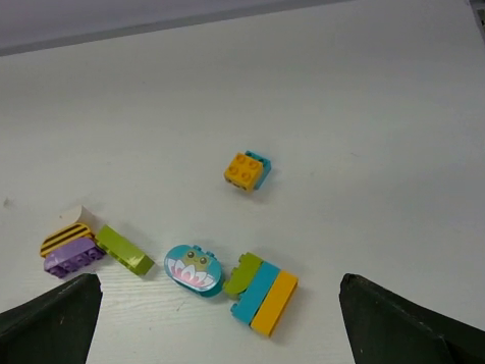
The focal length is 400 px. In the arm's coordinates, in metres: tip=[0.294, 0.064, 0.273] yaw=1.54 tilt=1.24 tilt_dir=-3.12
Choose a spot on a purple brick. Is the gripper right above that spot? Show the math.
Purple brick: pixel (79, 253)
Going straight down, the gripper lands at: (264, 347)
Gap right in the image ~ -0.194 m
Gap up in the image ~ 0.098 m
Image right, in the arm's axes = (cos(yaw), sin(yaw)) = (cos(1.54), sin(1.54)) = (0.031, 1.000)
Image up, in the arm's axes = (-sin(yaw), cos(yaw)) = (-1.000, 0.031)
Move = gap right * image right + gap up * image up = -0.194 * (0.031, 1.000) + 0.098 * (-1.000, 0.031) = (-0.104, -0.191) m
Target = tip + move = (0.294, 0.064) + (-0.104, -0.191) = (0.190, -0.127) m
Length of the move = sqrt((-0.104)**2 + (-0.191)**2) = 0.217 m
Lined up (within 0.02 m)? 0.217 >= 0.02, so no
